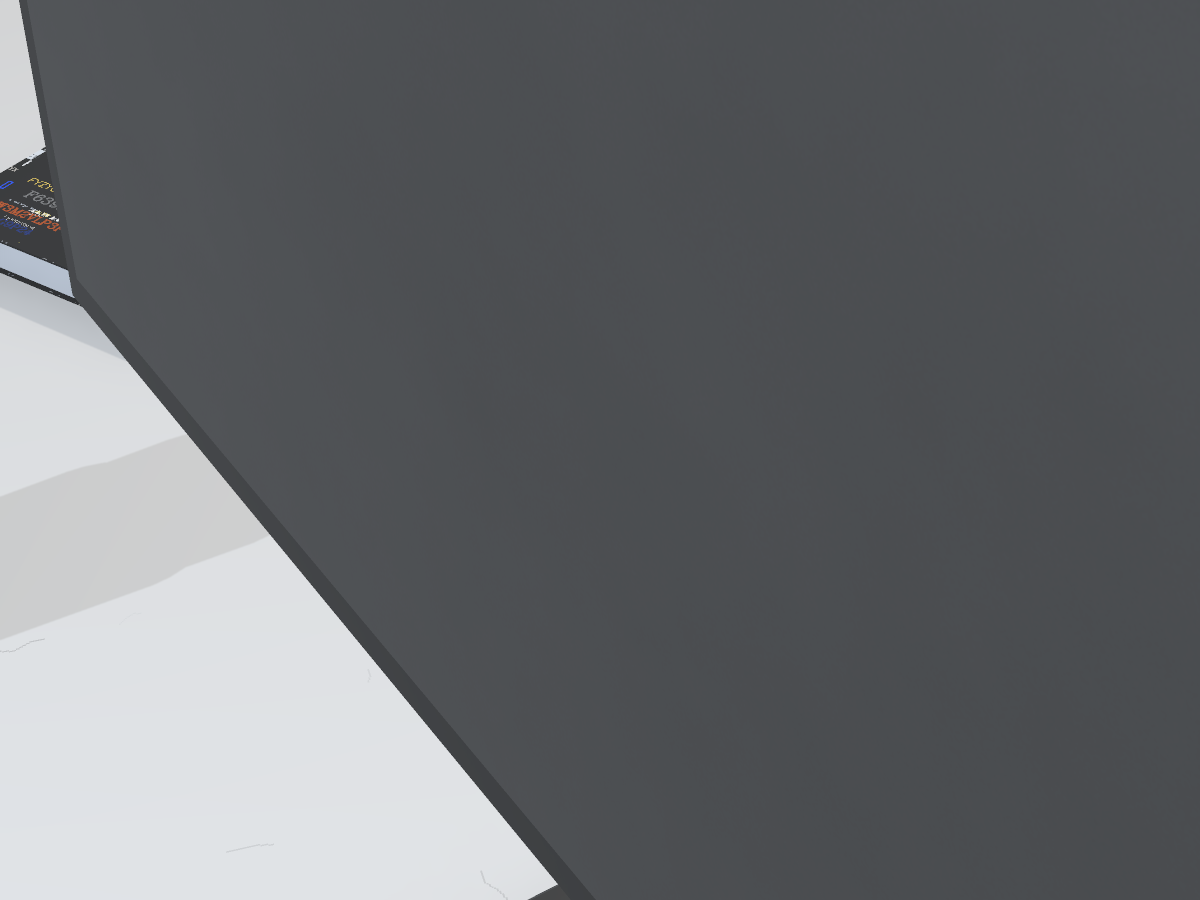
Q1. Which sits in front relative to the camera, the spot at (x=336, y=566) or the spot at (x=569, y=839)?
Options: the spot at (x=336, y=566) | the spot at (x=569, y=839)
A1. the spot at (x=569, y=839)

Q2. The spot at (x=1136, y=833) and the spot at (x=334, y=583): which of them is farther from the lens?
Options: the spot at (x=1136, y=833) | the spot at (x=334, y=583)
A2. the spot at (x=334, y=583)

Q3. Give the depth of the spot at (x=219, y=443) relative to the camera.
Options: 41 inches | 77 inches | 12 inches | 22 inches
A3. 22 inches

